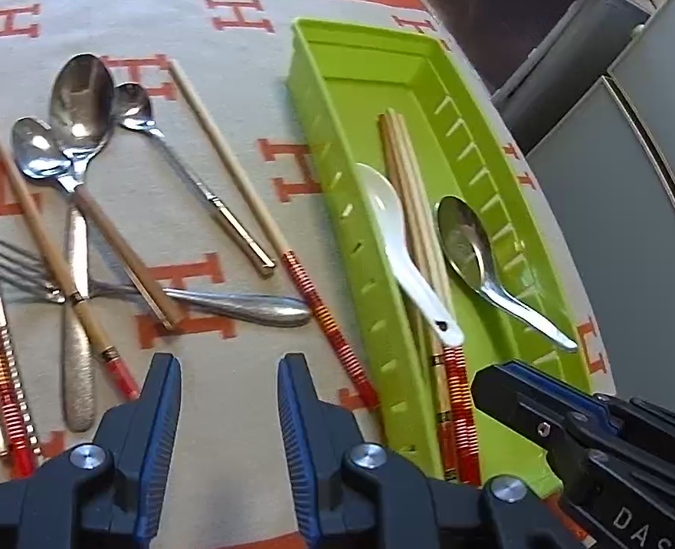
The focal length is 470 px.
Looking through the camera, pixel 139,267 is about 20 cm away.
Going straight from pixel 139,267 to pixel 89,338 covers 4 cm.
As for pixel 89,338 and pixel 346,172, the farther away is pixel 346,172.
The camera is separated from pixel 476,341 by 27 cm.
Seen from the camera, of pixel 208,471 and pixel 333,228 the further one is pixel 333,228.
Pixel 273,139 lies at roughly 28 cm from the camera.
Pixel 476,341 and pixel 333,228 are 11 cm apart.
